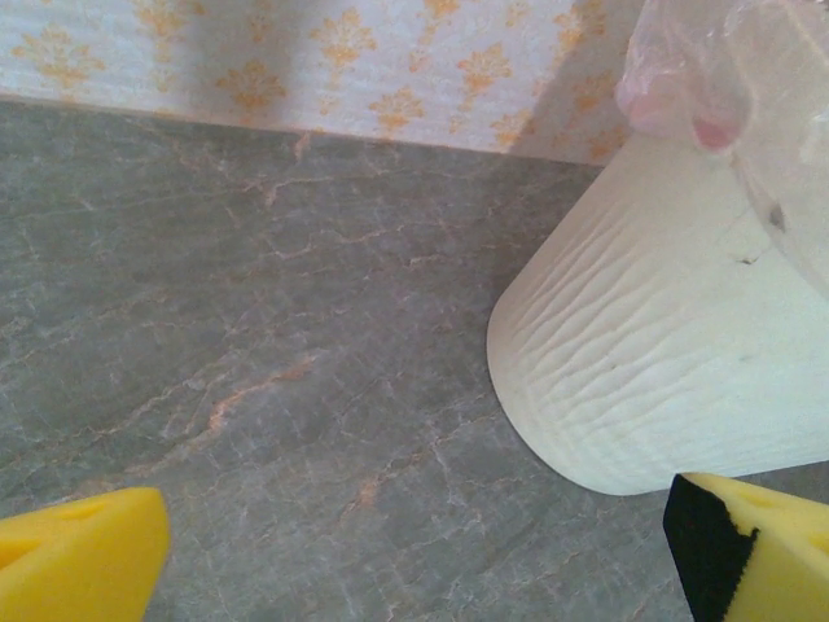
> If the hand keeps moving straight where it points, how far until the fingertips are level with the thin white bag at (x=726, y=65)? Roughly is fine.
0.19 m
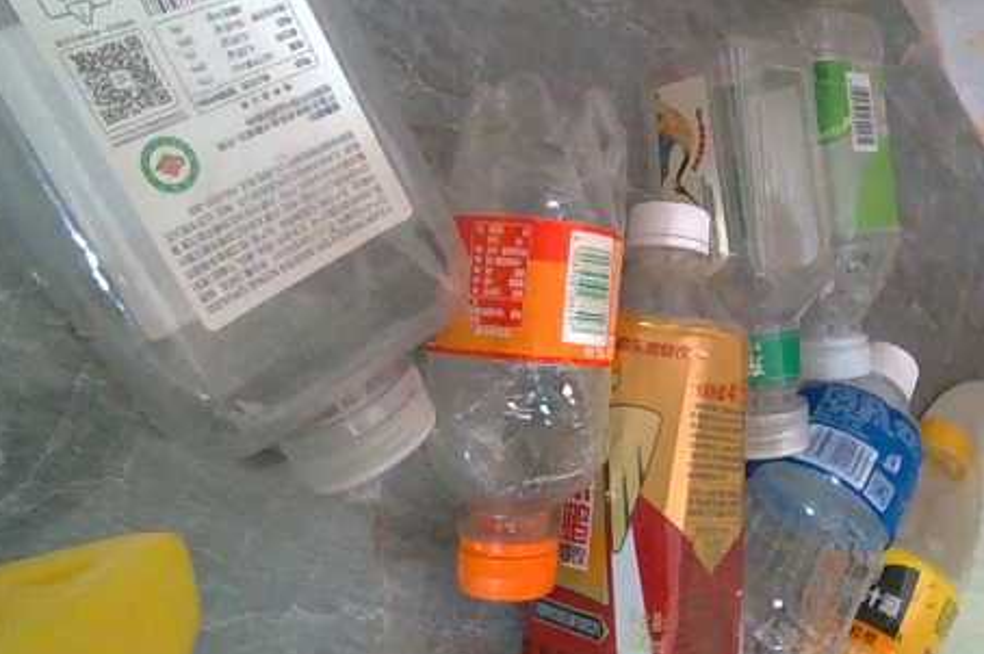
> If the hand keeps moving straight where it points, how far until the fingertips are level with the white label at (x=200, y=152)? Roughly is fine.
0.11 m
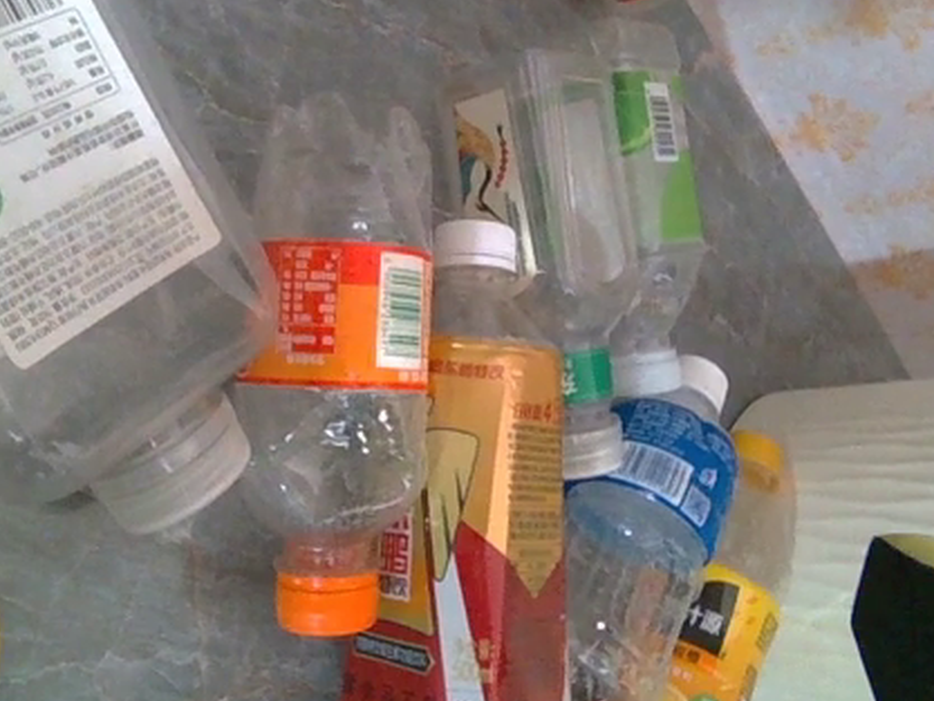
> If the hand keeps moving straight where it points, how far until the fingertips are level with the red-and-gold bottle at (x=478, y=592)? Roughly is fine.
0.12 m
